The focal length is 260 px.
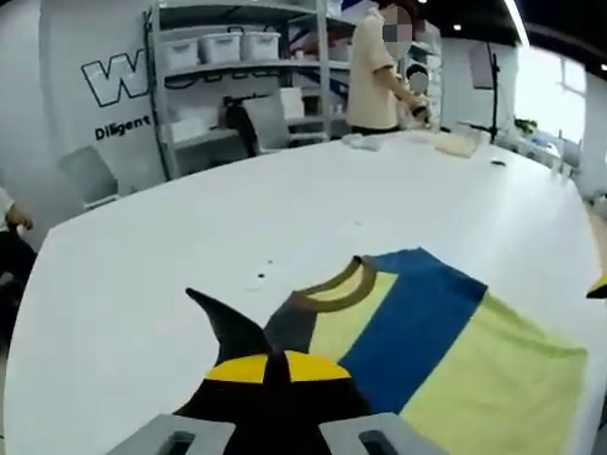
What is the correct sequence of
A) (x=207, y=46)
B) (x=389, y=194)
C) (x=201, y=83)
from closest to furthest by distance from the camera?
1. (x=389, y=194)
2. (x=207, y=46)
3. (x=201, y=83)

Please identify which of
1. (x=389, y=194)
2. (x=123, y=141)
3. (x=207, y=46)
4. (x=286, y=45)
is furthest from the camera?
(x=286, y=45)

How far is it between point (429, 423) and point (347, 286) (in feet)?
0.711

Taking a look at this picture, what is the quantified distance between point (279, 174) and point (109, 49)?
224.0 centimetres

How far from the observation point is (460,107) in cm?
375.1

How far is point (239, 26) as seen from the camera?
2.095m

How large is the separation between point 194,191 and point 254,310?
490 mm

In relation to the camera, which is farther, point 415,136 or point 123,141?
point 123,141

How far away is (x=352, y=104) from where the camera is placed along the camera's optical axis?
139.9 centimetres

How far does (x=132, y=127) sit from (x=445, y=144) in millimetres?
2423

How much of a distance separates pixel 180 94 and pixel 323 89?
136.9 cm

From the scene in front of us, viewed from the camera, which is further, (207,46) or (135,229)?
(207,46)

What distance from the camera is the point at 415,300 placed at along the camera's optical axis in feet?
1.067

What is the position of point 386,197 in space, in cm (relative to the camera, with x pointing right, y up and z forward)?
(20.6, 7.4, 62.3)

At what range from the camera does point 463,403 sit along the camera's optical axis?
0.191 m

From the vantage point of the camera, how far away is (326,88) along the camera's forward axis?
2.287 meters

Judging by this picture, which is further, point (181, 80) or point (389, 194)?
point (181, 80)

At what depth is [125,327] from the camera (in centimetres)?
28.4

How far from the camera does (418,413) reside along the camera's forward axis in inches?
7.61

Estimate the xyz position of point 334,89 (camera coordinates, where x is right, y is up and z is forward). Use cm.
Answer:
(44.2, 179.5, 306.4)

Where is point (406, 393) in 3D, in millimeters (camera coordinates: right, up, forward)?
(111, -168, 214)

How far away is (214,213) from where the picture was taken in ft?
1.871

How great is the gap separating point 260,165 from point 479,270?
28.53 inches
